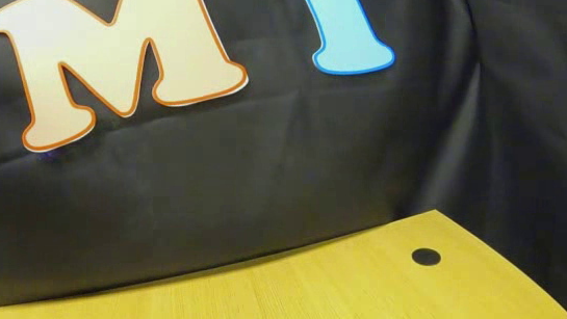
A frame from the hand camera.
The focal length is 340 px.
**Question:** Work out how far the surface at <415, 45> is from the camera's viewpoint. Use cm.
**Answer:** 64.2 cm

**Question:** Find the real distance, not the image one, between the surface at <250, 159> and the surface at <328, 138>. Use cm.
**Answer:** 15.1 cm

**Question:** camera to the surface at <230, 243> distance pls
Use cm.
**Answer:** 58.7 cm

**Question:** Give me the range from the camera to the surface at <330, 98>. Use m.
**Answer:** 0.591 m

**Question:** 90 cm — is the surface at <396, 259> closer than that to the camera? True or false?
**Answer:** true

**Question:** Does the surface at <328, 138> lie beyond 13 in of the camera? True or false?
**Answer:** true

